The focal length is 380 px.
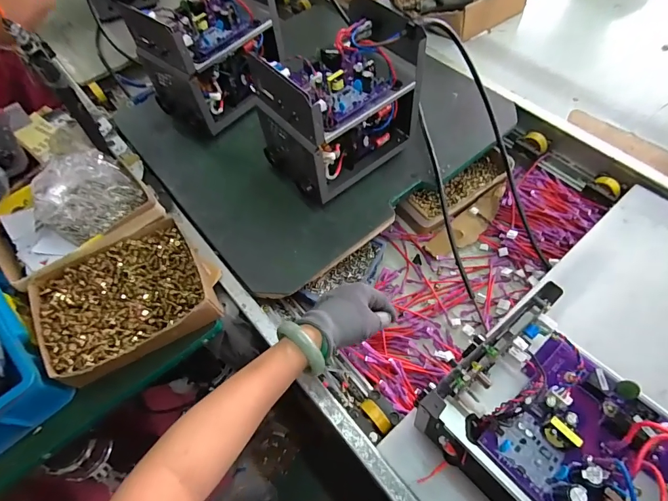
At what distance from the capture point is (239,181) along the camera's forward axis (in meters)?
0.673

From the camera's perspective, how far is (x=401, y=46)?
0.552 meters

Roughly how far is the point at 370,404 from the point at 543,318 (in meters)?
0.255

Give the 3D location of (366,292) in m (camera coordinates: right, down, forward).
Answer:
(0.040, 0.053, 0.468)

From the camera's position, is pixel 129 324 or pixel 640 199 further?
pixel 640 199

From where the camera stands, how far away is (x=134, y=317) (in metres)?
0.516

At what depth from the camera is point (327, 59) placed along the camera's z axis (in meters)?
0.575

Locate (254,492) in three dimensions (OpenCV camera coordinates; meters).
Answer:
(-0.219, 0.673, 1.020)

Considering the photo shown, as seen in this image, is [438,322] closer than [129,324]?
No

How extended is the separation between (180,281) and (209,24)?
439 mm

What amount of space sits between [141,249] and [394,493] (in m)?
0.467

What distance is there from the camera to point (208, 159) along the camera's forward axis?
0.723 meters

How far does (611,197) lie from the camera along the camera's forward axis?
62.0cm

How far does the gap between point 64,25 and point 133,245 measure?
82.8 centimetres

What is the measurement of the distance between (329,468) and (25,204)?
3.183ft

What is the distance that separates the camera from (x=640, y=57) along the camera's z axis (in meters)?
0.799

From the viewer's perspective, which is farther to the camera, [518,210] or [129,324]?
[518,210]

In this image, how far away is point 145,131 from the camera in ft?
2.664

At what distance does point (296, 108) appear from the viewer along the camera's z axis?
518 millimetres

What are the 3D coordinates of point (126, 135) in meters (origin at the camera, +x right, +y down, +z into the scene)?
(-0.413, -0.227, 0.793)

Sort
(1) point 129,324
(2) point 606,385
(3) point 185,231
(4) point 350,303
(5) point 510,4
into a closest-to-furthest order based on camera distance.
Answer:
(2) point 606,385 → (4) point 350,303 → (1) point 129,324 → (3) point 185,231 → (5) point 510,4

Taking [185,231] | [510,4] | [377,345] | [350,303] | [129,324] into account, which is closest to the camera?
[350,303]

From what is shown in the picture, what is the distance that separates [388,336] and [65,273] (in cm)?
46.9
